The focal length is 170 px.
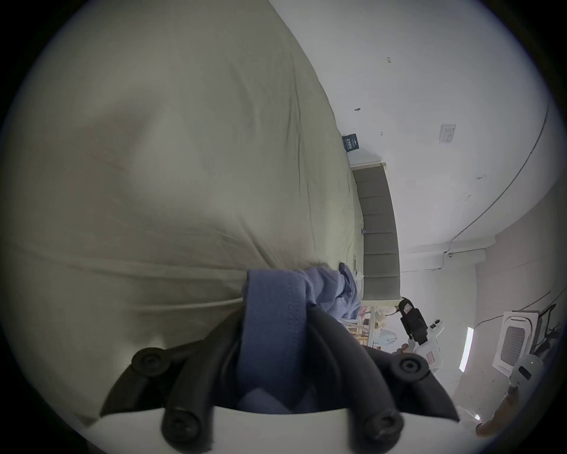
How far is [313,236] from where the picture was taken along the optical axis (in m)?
0.295

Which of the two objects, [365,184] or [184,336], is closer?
[184,336]

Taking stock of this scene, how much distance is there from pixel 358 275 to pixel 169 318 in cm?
101.3

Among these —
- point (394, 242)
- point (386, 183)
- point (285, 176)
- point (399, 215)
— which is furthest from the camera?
point (399, 215)

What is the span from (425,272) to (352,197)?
2.955 meters

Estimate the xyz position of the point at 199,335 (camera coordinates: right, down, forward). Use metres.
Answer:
(-0.058, 0.074, 0.090)

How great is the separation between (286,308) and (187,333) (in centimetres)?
7.0

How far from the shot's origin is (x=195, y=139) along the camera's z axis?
97mm

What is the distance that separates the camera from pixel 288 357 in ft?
0.212

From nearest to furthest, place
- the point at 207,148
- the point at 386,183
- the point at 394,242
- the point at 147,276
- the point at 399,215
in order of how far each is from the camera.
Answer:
the point at 147,276
the point at 207,148
the point at 394,242
the point at 386,183
the point at 399,215

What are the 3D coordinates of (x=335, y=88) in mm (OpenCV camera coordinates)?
(321, -863, 767)

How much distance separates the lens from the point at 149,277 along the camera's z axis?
2.73 inches

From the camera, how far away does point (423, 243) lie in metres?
2.286

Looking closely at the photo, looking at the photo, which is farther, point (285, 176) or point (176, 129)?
point (285, 176)

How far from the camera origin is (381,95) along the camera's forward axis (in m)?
0.734

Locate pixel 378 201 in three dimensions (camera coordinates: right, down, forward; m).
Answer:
(0.747, -0.206, 1.183)

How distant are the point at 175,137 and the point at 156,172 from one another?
0.091ft

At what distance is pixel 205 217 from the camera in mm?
107

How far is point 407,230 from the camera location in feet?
7.055

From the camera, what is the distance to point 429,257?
241.4cm

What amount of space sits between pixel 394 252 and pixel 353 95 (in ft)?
3.582

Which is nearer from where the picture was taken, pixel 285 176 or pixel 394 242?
pixel 285 176

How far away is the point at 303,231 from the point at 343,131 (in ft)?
3.936
